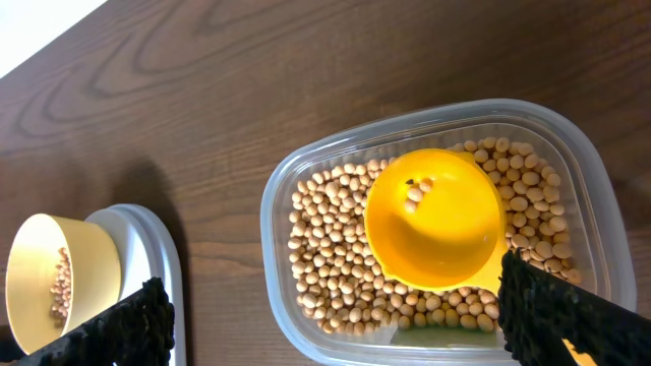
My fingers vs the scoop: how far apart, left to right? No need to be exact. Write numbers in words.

six centimetres right

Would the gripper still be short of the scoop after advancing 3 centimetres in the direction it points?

yes

